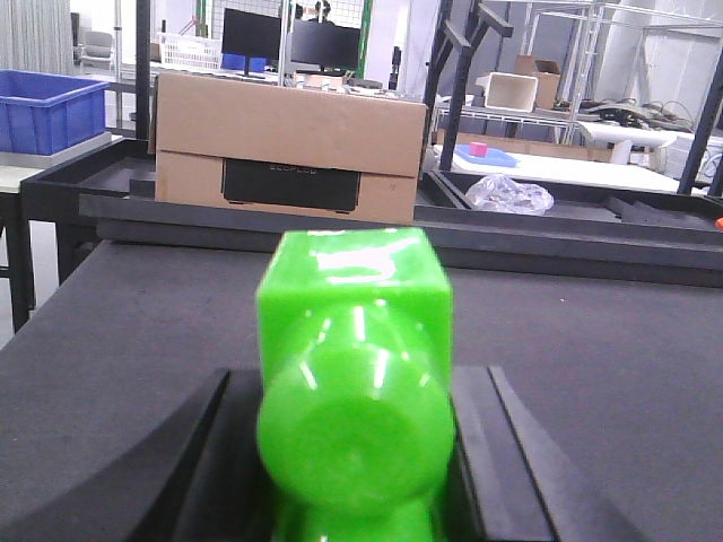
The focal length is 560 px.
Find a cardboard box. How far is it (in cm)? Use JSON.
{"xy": [240, 146], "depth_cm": 93.8}
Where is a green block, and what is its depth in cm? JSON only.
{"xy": [357, 426], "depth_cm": 7.7}
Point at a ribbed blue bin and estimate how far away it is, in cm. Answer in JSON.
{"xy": [51, 113], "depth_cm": 140.5}
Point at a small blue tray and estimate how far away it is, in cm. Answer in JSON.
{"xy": [495, 157], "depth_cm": 229.7}
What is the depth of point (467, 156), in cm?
226.6
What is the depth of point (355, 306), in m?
0.09
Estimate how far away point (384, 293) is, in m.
0.09
